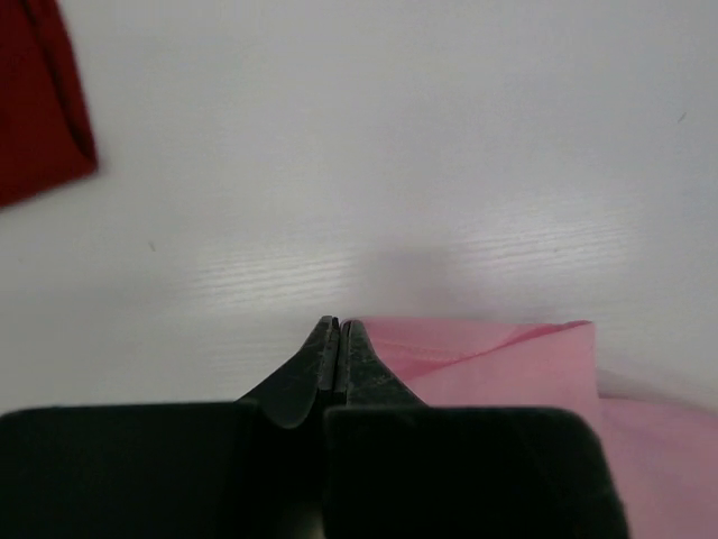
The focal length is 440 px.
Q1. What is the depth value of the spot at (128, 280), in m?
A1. Maybe 0.288 meters.

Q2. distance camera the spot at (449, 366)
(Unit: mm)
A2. It's about 265 millimeters away.

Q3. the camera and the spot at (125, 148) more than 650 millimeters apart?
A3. no

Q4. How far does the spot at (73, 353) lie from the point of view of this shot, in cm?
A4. About 29.1 centimeters from the camera.

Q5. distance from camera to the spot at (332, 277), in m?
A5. The depth is 0.283 meters.

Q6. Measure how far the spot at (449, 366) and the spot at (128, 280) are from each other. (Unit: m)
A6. Roughly 0.215 meters.

